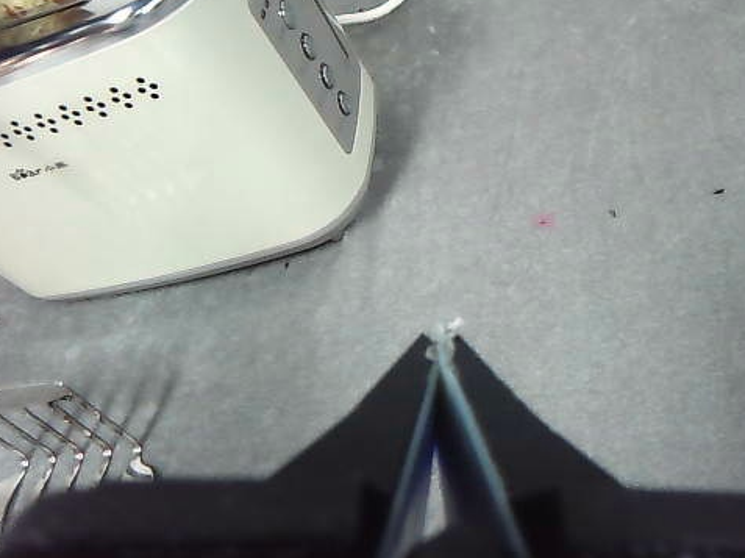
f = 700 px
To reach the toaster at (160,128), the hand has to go left.
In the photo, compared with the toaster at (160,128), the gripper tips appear lower.
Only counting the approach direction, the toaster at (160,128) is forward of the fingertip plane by 199 mm.
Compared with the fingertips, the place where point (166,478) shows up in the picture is lower.
